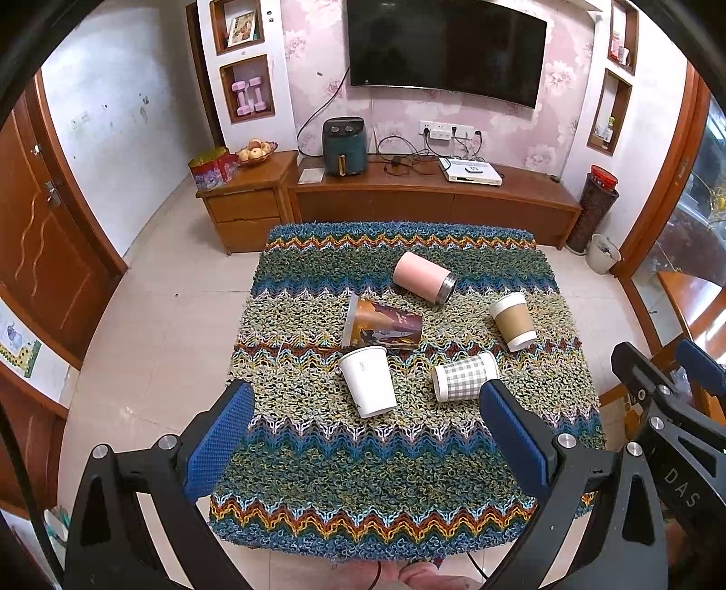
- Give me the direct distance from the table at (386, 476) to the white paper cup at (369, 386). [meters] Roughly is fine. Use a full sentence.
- The table at (386, 476) and the white paper cup at (369, 386) are 0.13m apart.
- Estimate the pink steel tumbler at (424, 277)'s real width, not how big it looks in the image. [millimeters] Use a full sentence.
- The pink steel tumbler at (424, 277) has a width of 66mm.
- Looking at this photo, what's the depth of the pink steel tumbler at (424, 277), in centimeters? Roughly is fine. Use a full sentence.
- The pink steel tumbler at (424, 277) is at a depth of 47cm.
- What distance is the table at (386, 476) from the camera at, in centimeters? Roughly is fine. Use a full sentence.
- The camera sees the table at (386, 476) at a depth of 33cm.
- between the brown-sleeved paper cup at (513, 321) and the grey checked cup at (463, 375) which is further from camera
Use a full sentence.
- When the brown-sleeved paper cup at (513, 321) and the grey checked cup at (463, 375) are compared by camera distance, the farther is the brown-sleeved paper cup.
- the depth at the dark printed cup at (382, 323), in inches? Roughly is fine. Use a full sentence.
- The camera sees the dark printed cup at (382, 323) at a depth of 16in.
